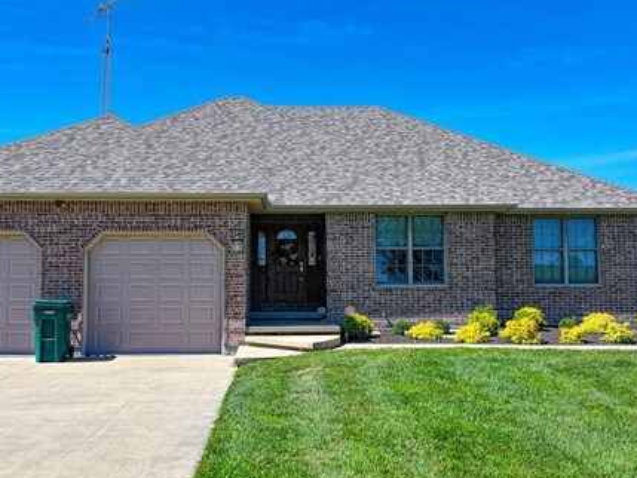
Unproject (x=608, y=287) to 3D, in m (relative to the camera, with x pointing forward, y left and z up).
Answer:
(14.51, -7.43, -1.25)

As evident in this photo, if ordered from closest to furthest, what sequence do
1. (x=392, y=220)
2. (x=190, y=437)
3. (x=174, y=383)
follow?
(x=190, y=437) → (x=174, y=383) → (x=392, y=220)

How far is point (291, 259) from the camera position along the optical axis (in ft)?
47.8

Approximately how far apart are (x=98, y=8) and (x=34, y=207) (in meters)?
9.12

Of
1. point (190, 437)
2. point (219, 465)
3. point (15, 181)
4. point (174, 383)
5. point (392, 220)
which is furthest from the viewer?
point (392, 220)

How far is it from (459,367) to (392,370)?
1.03m

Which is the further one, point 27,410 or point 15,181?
point 15,181

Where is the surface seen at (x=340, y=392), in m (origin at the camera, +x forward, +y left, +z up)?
(7.19, -0.29, -2.00)

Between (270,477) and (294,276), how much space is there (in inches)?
402

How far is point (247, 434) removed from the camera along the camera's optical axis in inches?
219

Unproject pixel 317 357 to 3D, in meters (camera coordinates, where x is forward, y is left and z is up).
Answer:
(9.76, 0.03, -2.09)

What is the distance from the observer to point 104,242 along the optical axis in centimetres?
1147

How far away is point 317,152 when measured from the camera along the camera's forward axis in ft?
53.1

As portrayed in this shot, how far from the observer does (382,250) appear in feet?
44.8

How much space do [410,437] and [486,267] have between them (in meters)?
8.93

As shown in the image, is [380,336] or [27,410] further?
[380,336]

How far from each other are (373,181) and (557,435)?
9.56 metres

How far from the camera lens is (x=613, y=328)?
38.1ft

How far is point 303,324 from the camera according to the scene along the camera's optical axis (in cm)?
1268

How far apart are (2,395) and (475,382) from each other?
664 centimetres

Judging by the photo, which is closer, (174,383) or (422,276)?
(174,383)

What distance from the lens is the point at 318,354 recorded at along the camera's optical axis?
10.1m

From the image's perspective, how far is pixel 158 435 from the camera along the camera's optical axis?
18.8 ft
